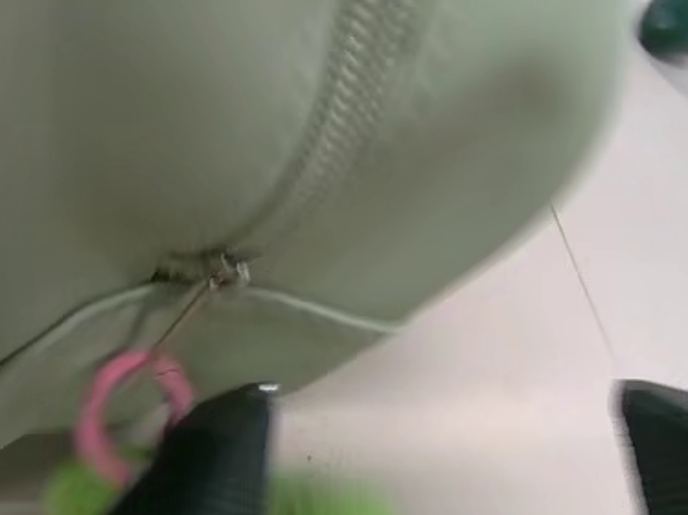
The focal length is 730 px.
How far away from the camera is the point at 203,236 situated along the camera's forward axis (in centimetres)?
9.6

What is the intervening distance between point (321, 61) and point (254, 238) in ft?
0.09

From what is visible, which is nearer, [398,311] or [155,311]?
[155,311]

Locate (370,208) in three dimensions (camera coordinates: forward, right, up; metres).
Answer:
(0.103, 0.004, 0.007)

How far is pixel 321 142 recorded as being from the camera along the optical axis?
88 millimetres

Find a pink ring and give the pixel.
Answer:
(131,409)

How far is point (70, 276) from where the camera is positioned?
0.10 m

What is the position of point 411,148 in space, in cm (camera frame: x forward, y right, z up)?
(9.4, 0.9, 1.4)

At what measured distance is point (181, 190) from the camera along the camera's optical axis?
8.8 cm

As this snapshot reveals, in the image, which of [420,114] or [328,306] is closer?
[420,114]

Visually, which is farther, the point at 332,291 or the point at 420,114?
the point at 332,291

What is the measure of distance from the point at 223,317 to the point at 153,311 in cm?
1.3

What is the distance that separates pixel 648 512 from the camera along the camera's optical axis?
0.09m

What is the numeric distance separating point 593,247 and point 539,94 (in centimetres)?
27.5

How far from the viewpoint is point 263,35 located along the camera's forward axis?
3.12 inches

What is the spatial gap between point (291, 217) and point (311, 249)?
1.2 centimetres

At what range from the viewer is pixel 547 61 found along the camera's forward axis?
0.09 m

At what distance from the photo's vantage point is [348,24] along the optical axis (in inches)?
3.20
